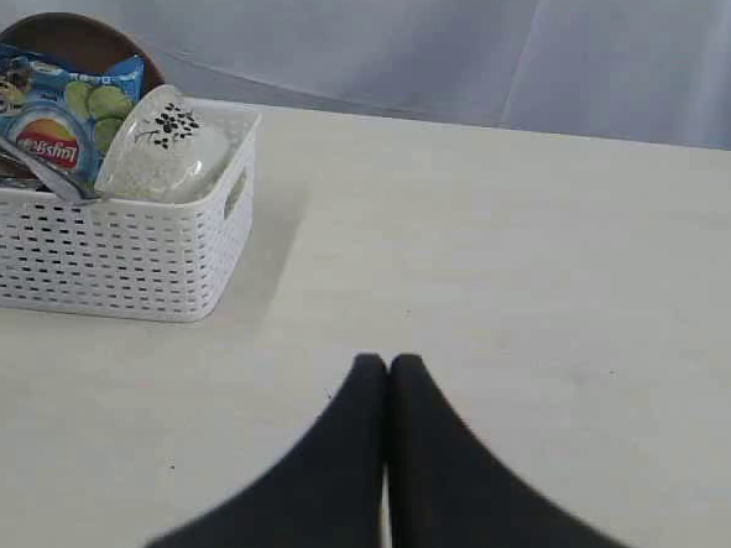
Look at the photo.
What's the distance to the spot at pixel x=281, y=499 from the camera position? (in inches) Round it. 3in
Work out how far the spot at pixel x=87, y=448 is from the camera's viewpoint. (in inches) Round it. 12in
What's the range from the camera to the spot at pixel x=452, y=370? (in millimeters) 371mm
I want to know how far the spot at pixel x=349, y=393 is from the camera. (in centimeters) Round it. 10cm
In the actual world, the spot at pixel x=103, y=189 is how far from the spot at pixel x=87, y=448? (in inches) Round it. 5in
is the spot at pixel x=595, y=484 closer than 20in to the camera Yes
